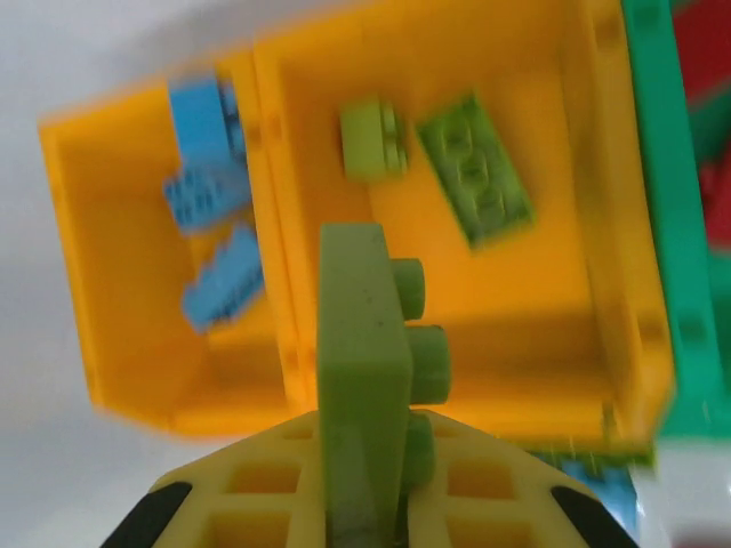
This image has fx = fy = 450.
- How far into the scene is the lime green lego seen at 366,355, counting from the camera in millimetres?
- ~51 mm.
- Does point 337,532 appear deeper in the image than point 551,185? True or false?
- False.
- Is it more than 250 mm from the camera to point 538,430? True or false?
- False.
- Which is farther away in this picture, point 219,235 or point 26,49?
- Point 26,49.
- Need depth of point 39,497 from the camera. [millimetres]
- ~361 mm.
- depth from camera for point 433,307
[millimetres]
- ~229 mm.
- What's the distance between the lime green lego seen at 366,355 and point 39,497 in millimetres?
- ~442 mm.
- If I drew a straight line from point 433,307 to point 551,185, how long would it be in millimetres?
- ~80 mm.
